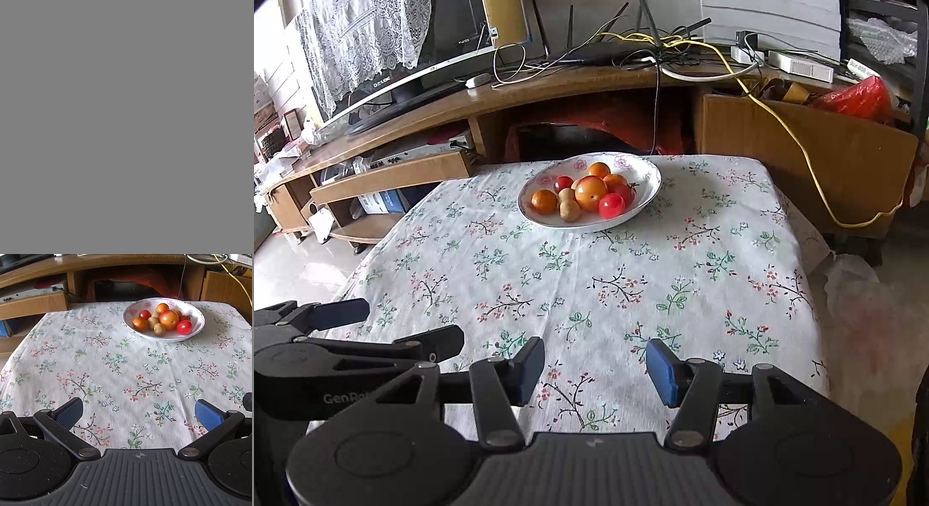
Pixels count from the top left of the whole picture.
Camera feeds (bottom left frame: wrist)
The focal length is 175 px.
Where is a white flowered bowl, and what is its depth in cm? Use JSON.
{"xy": [196, 312], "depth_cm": 38.9}
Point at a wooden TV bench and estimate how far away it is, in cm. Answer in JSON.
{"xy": [117, 261], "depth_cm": 41.3}
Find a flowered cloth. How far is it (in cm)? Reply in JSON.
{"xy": [117, 366], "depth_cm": 30.4}
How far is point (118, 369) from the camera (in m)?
0.30
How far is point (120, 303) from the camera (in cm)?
48.6
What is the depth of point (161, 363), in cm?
31.2
